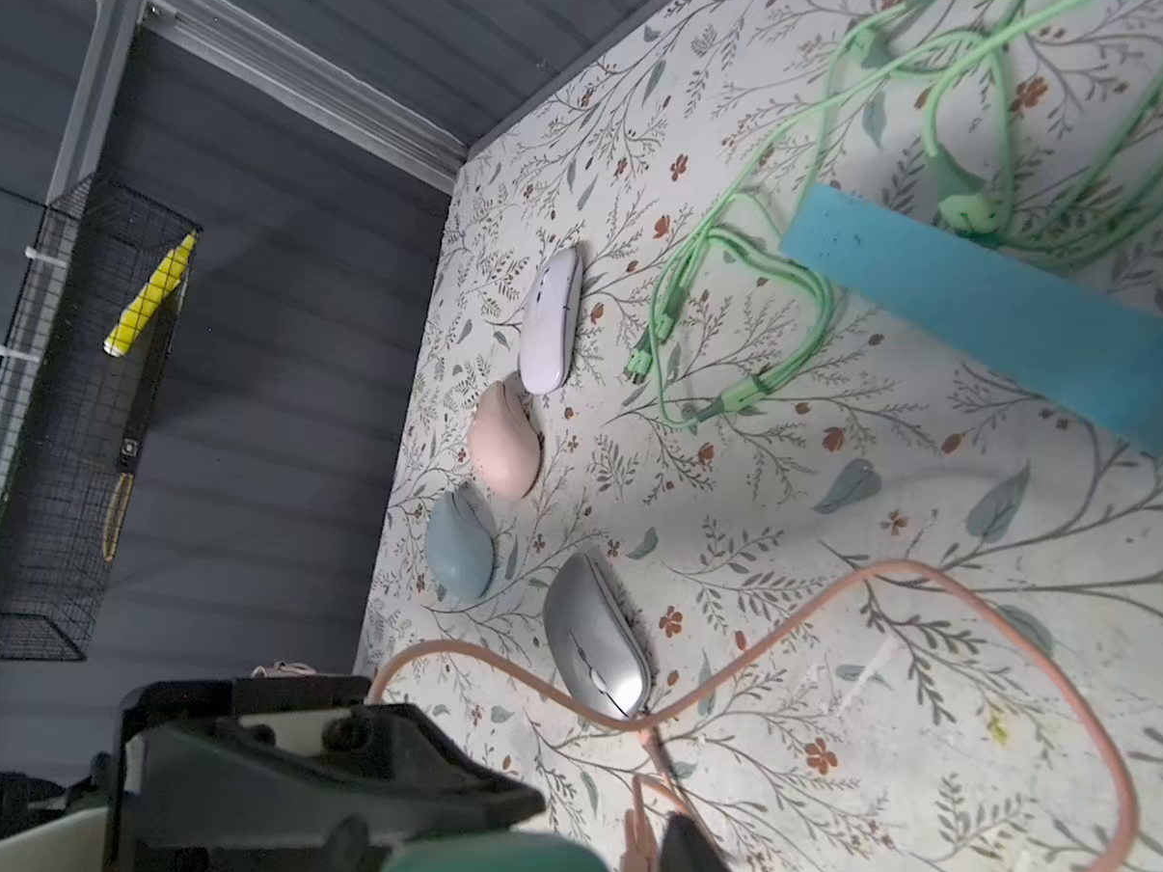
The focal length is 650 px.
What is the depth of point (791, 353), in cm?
34.6
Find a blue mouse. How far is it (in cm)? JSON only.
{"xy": [461, 542], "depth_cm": 54.5}
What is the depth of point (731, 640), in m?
0.340
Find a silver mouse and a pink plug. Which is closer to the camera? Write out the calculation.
Silver mouse: at (598, 643), depth: about 39.6 cm
Pink plug: at (638, 868), depth: about 35.6 cm
Depths: 35.6 < 39.6
Closer to the camera: pink plug
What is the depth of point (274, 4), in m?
0.653
